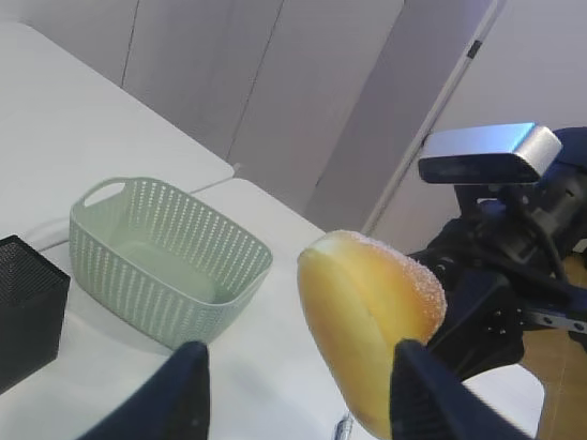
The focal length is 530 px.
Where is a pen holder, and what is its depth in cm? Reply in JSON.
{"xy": [6, 291], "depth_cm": 50.6}
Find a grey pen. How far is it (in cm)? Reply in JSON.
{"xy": [342, 433], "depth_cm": 55.7}
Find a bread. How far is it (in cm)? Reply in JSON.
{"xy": [369, 299], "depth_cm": 20.7}
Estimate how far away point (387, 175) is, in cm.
157.4
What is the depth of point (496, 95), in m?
1.308
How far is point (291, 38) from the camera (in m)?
1.679
